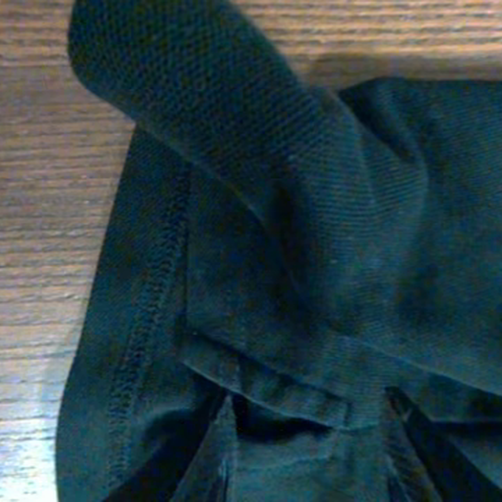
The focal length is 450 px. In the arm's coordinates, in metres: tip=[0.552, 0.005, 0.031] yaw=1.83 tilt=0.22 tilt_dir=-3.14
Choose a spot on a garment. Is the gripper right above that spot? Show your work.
Garment: pixel (463, 243)
Spot straight below the gripper: (300, 346)
Gap right in the image: about 0.045 m
Gap up in the image: about 0.028 m
Image right, in the arm's axes = (cos(yaw), sin(yaw)) = (cos(1.83), sin(1.83)) = (-0.256, 0.967)
Image up, in the arm's axes = (-sin(yaw), cos(yaw)) = (-0.967, -0.256)
Move = gap right * image right + gap up * image up = 0.045 * (-0.256, 0.967) + 0.028 * (-0.967, -0.256) = (-0.039, 0.036) m
Target = tip + move = (0.552, 0.005) + (-0.039, 0.036) = (0.513, 0.041) m
Distance to move = sqrt((-0.039)^2 + 0.036^2) = 0.053 m
Lined up (within 0.02 m)? 0.053 >= 0.02, so no
